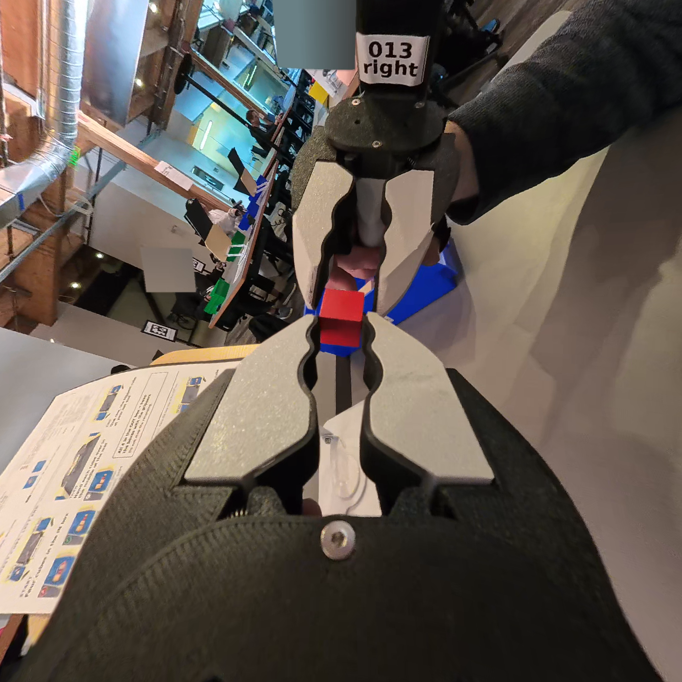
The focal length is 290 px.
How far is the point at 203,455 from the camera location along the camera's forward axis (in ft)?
0.218

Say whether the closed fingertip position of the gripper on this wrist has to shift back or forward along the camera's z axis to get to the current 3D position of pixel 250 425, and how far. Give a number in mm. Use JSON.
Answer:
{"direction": "back", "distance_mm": 69}

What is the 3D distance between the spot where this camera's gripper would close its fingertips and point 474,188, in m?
0.202

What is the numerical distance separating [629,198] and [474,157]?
0.622 ft

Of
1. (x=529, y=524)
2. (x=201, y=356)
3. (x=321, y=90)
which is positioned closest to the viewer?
(x=529, y=524)

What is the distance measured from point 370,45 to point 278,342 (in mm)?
175

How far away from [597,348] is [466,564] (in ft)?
1.025

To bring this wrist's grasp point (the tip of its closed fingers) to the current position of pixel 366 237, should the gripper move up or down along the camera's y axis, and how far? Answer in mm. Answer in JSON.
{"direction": "up", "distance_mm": 66}

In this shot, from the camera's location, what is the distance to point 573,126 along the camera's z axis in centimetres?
24.2

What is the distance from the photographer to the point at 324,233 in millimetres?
154

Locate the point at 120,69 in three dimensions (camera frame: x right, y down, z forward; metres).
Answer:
(-2.489, -3.057, 3.226)

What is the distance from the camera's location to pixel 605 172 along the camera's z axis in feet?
1.056

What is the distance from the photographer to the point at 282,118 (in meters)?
4.830

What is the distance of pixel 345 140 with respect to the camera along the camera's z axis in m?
0.172

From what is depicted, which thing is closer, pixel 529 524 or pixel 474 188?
pixel 529 524

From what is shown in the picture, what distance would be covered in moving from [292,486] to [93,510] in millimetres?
404

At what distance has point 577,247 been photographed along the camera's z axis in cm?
31.5

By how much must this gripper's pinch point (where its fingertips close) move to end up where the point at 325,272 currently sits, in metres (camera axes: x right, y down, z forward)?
(-0.009, -0.026, 0.012)

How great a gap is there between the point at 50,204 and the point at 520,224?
6052 mm

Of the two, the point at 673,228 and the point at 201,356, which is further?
the point at 201,356

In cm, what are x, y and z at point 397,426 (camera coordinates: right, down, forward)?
(1.4, 2.2, 7.4)

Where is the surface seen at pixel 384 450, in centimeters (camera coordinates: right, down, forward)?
(1.0, 2.6, 6.8)

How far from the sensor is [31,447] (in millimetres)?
437

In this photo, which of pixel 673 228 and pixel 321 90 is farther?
pixel 321 90

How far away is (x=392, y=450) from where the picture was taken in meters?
0.068

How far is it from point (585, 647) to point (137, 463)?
84mm

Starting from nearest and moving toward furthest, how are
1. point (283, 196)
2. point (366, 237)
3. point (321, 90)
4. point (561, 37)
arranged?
point (366, 237), point (561, 37), point (321, 90), point (283, 196)
